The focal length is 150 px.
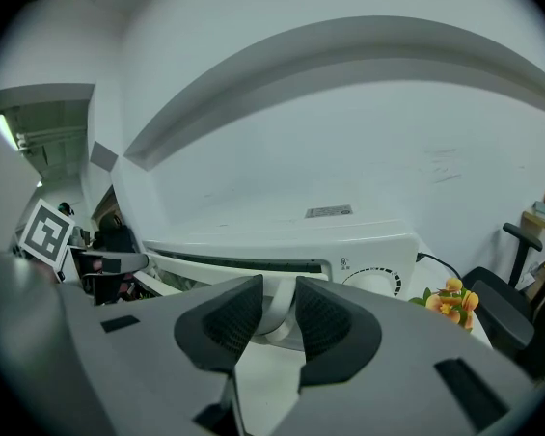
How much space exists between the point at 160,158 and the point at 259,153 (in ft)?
2.35

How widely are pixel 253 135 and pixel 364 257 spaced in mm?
578

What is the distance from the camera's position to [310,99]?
16.02 inches

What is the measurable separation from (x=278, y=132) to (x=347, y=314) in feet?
1.85

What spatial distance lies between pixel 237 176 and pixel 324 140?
0.38m

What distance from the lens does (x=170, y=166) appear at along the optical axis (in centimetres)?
75.6

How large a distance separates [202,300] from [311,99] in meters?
0.59

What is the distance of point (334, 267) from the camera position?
0.357ft

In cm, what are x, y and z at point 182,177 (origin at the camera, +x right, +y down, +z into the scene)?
(-51.1, -22.5, 74.2)

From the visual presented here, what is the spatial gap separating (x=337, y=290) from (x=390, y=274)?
51 millimetres

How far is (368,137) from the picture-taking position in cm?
38.6

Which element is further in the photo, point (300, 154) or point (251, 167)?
point (251, 167)

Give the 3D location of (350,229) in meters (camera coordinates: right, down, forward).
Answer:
(0.063, 0.010, 0.109)

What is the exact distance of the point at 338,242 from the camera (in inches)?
3.98

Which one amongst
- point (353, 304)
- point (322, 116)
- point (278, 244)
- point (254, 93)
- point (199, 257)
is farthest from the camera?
point (254, 93)

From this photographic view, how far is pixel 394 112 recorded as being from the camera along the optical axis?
1.051 ft

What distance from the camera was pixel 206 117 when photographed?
22.19 inches

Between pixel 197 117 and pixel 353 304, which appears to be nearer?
pixel 353 304

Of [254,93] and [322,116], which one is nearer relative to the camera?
[322,116]

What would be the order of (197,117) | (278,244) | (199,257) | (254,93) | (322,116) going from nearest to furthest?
1. (278,244)
2. (199,257)
3. (322,116)
4. (254,93)
5. (197,117)

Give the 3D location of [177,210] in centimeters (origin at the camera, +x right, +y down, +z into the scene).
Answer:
(-61.1, -4.0, 85.9)

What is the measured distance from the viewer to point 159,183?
2.792 ft

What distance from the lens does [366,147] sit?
1.318 ft
